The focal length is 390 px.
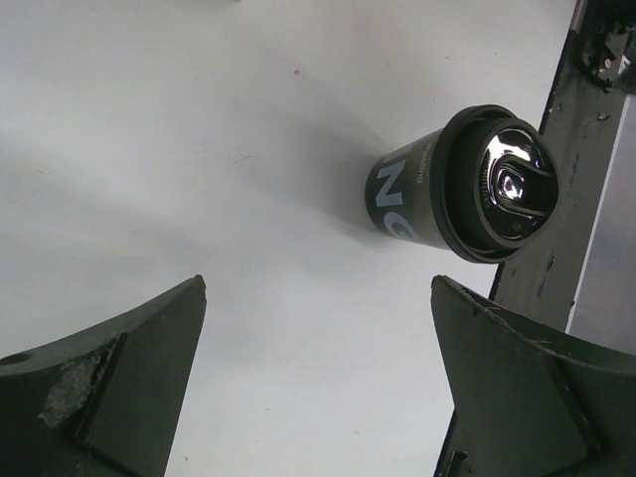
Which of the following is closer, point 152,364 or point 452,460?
point 152,364

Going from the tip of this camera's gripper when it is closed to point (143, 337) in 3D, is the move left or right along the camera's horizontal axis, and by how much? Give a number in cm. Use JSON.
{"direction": "left", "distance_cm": 4.3}

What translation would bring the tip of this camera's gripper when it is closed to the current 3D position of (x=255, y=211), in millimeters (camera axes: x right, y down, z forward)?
(-41, -38, 104)

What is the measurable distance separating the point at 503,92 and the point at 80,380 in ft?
1.306

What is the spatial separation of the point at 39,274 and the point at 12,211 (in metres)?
0.034

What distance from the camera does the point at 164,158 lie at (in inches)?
8.90

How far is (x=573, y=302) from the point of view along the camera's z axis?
0.416 m

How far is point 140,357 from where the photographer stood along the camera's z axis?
3.78 inches

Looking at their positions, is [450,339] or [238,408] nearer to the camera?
[450,339]

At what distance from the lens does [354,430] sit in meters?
0.293

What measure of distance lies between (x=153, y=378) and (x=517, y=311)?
361mm

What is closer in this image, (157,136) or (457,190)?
(457,190)

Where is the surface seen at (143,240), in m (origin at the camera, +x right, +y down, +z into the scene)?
(-0.102, 0.000, 0.222)

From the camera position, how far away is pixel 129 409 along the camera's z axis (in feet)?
0.298

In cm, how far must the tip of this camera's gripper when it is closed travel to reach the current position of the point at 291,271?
11.8

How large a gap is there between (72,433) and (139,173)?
6.97 inches

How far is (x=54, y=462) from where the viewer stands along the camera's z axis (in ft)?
0.228

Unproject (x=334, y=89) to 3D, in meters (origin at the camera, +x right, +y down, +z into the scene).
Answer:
(0.009, -0.109, 0.278)

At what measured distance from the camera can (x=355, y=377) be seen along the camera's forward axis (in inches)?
11.52

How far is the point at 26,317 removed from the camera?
0.197 metres

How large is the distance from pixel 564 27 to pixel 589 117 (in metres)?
0.099

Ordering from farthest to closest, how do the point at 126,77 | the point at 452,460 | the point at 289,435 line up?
1. the point at 452,460
2. the point at 289,435
3. the point at 126,77

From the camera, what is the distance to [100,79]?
0.210 meters

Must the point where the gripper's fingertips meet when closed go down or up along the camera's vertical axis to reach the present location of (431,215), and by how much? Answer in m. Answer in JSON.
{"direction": "up", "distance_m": 0.032}

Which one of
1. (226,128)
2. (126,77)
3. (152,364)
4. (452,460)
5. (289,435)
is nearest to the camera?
(152,364)

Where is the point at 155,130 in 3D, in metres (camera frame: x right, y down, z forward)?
(-0.096, -0.064, 0.223)

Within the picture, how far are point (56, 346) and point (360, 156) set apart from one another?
0.239 metres
